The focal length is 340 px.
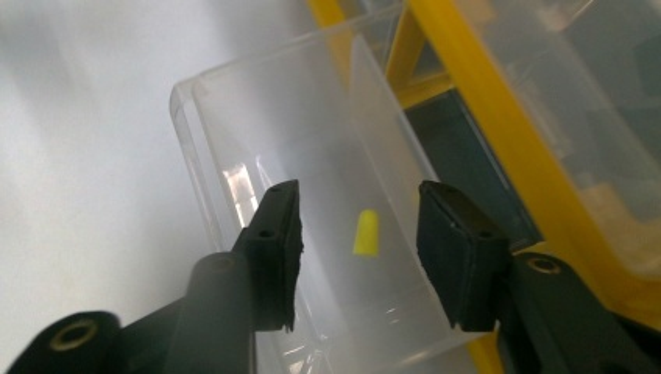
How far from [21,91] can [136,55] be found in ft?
0.27

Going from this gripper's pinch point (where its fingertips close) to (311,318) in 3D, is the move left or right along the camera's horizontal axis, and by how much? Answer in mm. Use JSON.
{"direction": "left", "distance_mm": 20}

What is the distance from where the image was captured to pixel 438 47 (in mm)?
118

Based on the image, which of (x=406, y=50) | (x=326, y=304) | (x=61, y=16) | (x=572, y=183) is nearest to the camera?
(x=572, y=183)

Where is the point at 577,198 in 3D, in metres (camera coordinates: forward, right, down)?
(0.093, 0.068, 0.003)

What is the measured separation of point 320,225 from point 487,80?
0.436ft

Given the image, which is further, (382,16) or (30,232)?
(30,232)

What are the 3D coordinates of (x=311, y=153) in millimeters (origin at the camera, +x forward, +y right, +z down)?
(225, -13, -22)

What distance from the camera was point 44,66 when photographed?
244 millimetres

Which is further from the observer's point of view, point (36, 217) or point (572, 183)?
point (36, 217)

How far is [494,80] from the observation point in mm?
105

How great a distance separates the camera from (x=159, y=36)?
251 millimetres

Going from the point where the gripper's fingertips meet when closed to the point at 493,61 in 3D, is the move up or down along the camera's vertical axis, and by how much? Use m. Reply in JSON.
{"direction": "up", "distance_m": 0.046}

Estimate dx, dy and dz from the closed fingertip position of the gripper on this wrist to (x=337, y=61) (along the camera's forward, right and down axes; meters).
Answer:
(0.032, -0.006, -0.060)

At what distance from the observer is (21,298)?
0.20 metres

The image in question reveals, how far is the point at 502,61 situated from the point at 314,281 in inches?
5.95

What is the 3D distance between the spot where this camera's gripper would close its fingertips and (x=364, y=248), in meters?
0.07

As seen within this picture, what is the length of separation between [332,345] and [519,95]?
160 millimetres

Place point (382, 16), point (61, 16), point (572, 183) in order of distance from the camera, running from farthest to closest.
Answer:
point (61, 16)
point (382, 16)
point (572, 183)

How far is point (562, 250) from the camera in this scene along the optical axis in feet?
0.32

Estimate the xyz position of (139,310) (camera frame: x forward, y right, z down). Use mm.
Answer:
(200, -113, 74)

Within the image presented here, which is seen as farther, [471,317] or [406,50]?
[406,50]

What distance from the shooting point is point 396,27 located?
14.0 cm

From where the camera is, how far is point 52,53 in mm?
247

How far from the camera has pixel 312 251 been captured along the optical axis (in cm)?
20.8

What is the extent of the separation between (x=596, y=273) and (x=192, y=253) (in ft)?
0.65

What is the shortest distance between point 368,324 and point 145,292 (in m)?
0.13
